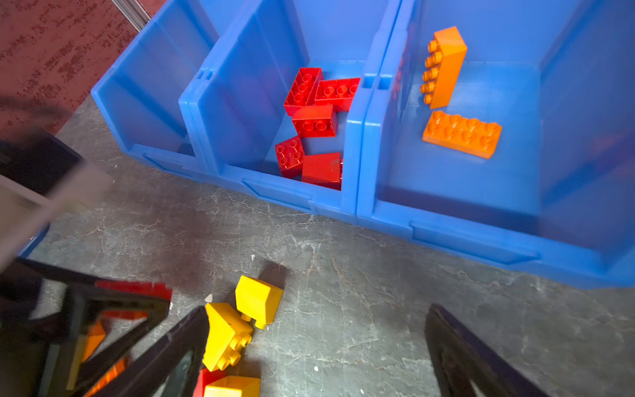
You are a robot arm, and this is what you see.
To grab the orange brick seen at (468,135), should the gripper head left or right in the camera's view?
right
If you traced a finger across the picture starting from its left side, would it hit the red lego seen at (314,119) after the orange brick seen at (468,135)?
no
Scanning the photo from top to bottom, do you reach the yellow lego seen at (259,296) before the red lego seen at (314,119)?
no
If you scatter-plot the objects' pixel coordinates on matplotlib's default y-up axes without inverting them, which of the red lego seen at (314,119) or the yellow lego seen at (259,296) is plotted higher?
the yellow lego
